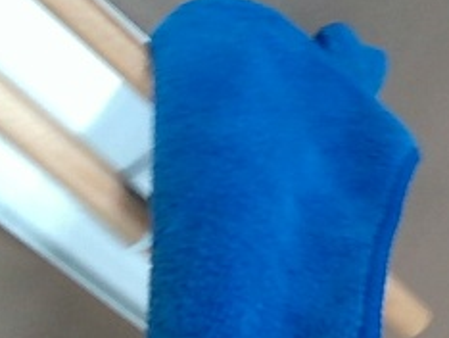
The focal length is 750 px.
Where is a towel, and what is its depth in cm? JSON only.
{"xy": [283, 164], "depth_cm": 17.6}
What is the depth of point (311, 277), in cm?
15.1
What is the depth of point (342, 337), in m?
0.14
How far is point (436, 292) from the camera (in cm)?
42.2
